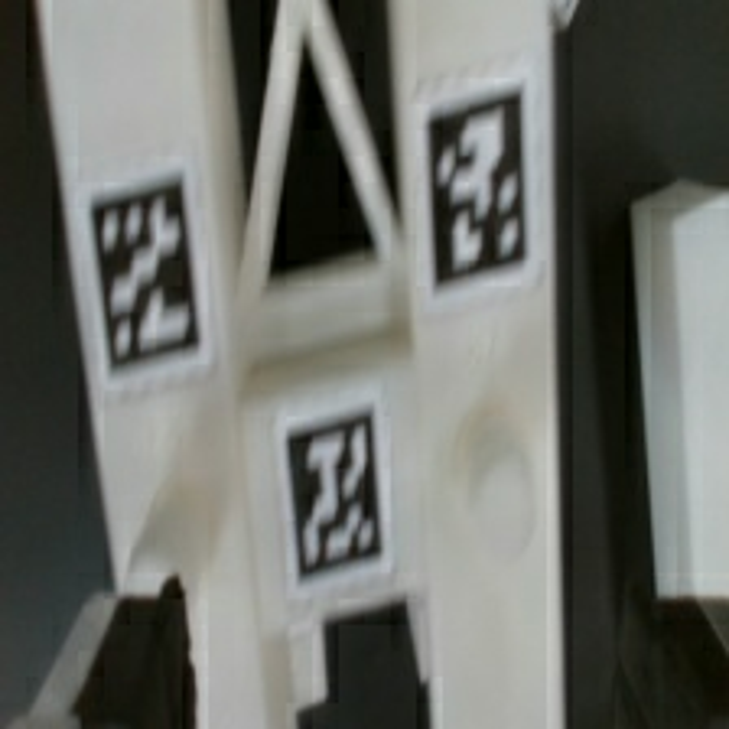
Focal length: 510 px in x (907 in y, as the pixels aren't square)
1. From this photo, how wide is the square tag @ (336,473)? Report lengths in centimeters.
2.2 cm
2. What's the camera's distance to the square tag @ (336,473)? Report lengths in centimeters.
11.5 cm
